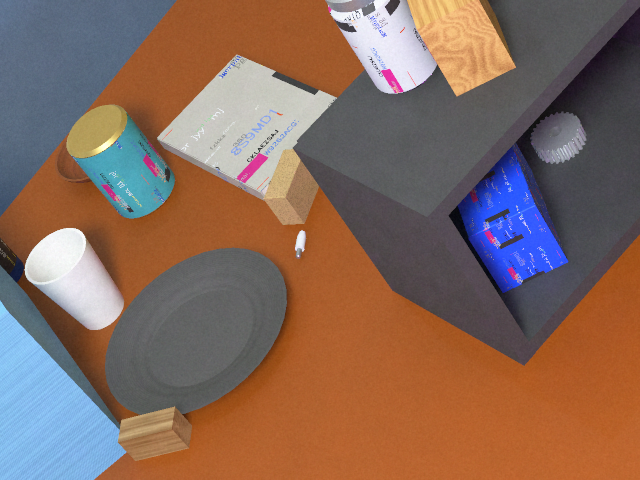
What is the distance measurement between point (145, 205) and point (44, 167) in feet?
0.697

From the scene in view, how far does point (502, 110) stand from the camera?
1493 millimetres

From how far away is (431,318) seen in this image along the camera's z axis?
5.496ft

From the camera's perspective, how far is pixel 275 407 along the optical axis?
169.4 cm

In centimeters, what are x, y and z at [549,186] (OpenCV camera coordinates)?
(21.3, -5.0, 169.0)

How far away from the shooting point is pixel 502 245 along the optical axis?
1592 mm

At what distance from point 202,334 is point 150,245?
0.170 meters

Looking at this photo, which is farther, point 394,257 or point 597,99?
point 597,99

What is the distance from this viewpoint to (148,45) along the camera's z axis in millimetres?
2170

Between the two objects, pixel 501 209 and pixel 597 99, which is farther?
pixel 597 99

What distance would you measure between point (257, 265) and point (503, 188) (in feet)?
1.034

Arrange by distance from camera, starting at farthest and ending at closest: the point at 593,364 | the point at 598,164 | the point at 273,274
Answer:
1. the point at 273,274
2. the point at 598,164
3. the point at 593,364

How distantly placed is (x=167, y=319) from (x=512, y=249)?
1.336ft

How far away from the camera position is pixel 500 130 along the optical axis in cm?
147.9

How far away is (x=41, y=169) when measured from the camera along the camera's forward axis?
2109mm

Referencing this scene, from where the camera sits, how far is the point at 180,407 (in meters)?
1.730

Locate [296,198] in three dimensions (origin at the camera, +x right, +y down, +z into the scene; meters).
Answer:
(-0.024, -0.042, 1.827)

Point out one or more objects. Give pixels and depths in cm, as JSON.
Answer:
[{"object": "plate", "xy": [196, 331], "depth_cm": 180.4}, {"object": "box", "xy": [511, 223], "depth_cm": 157.6}]
